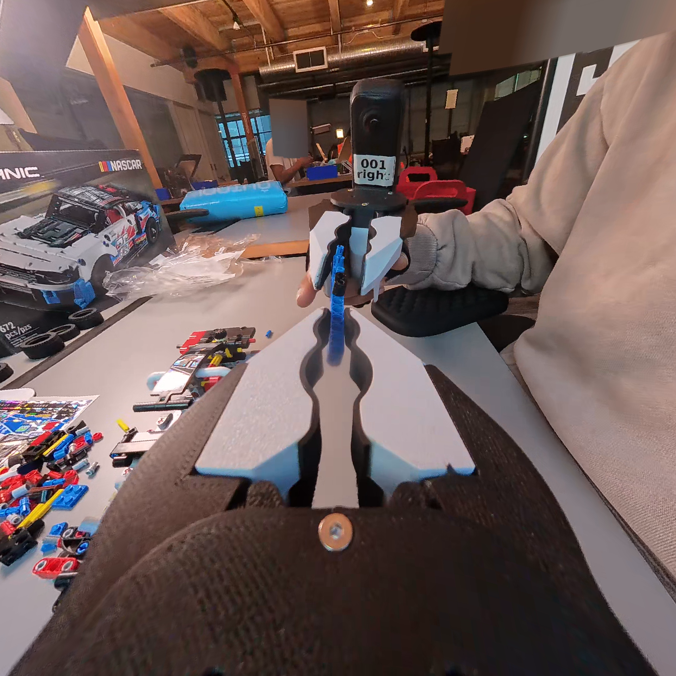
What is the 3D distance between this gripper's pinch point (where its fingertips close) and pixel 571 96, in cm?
70.1

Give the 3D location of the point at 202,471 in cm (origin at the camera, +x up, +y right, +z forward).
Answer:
(-3.0, -3.0, 6.4)

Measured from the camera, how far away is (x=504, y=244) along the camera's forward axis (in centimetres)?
36.2

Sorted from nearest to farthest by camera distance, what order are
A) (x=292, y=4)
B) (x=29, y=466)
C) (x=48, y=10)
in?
(x=29, y=466), (x=48, y=10), (x=292, y=4)

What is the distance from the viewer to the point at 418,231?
1.119 feet

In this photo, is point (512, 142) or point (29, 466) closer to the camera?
point (29, 466)

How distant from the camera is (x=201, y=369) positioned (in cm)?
23.5

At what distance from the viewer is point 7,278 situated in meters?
0.423

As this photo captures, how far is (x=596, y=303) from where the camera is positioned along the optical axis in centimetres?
19.9

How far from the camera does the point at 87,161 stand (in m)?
0.512

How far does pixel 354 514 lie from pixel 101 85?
493.7cm

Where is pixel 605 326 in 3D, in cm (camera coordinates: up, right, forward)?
(0.8, 17.9, 18.9)

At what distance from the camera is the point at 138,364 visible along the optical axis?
37.5 cm

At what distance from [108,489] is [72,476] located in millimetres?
41

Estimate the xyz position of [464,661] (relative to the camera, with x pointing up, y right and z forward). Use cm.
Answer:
(-4.3, 1.7, 3.8)

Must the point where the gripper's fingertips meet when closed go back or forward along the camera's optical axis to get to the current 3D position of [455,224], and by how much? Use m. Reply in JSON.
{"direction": "forward", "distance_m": 0.205}

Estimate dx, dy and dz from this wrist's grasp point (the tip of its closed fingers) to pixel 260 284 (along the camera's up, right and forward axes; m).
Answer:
(0.095, -0.160, 0.428)

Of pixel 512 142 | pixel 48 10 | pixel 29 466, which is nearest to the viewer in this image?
pixel 29 466

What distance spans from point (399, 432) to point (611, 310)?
0.673 ft

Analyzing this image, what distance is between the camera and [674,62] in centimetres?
18.3

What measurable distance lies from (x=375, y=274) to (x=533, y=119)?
66.3cm

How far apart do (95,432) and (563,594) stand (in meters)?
0.362

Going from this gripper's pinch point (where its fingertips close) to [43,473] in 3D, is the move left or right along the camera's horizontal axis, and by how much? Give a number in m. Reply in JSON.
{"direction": "left", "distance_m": 0.253}

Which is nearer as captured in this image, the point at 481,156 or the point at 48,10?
the point at 48,10

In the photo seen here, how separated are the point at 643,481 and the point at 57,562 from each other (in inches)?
12.78

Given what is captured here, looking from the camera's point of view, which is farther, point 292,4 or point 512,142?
point 292,4

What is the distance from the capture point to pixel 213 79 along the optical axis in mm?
3338
